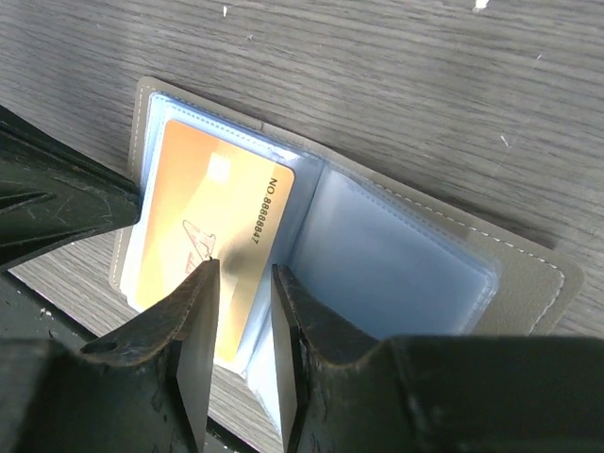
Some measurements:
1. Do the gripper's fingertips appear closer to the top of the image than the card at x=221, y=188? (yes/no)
No.
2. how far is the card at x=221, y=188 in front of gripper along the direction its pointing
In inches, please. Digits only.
0.9
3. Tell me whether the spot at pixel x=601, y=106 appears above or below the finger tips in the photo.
Above.
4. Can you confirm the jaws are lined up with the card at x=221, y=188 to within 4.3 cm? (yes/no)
Yes.
